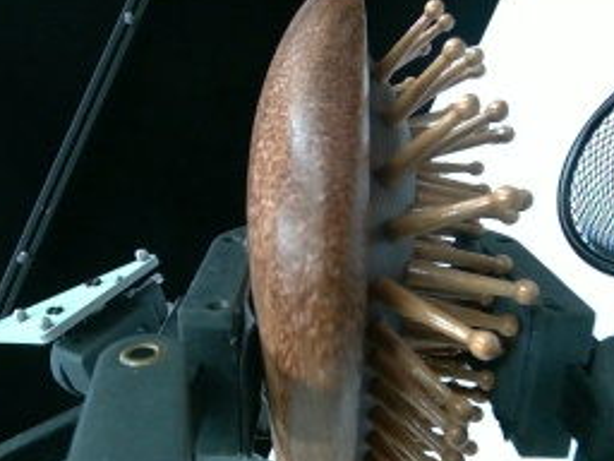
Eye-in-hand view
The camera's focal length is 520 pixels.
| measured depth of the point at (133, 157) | 113.8 centimetres |
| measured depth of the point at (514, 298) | 8.1 centimetres |
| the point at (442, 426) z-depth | 7.9 centimetres |
